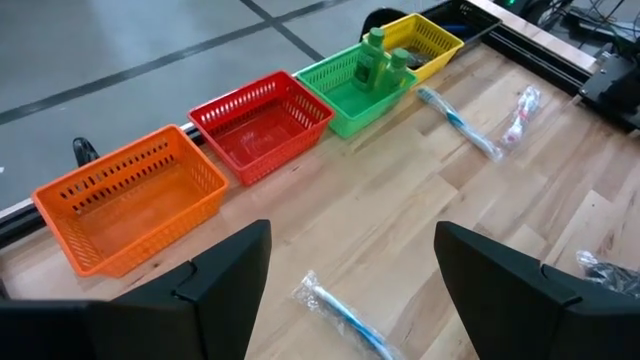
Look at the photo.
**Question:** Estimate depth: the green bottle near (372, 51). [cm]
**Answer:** Maybe 48.0 cm.

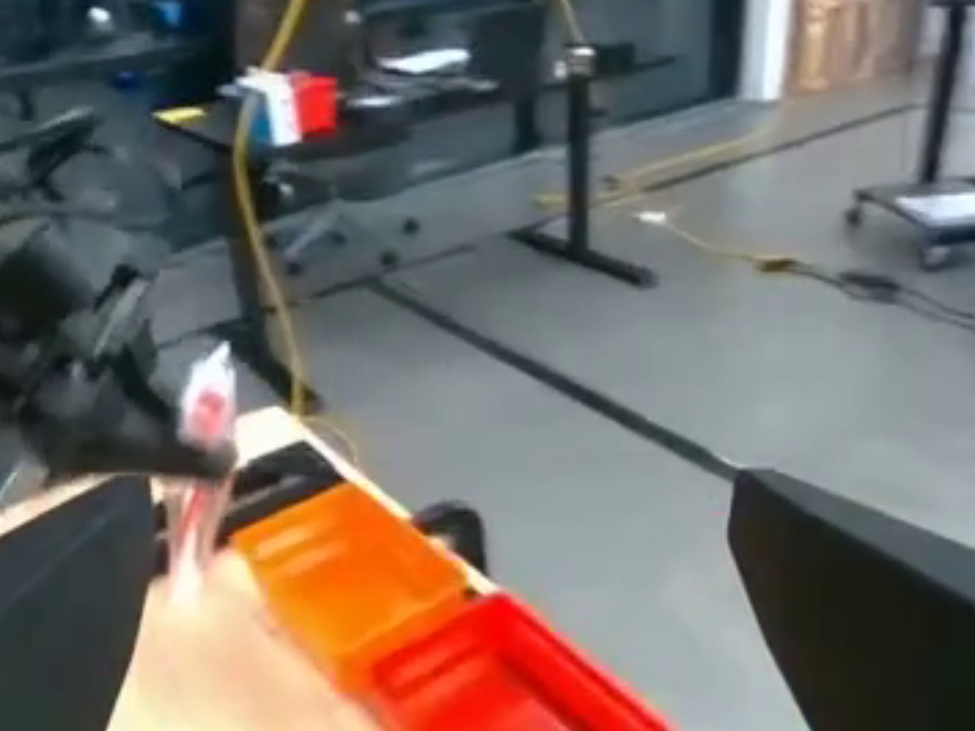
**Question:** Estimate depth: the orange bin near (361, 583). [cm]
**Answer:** Maybe 65.2 cm.

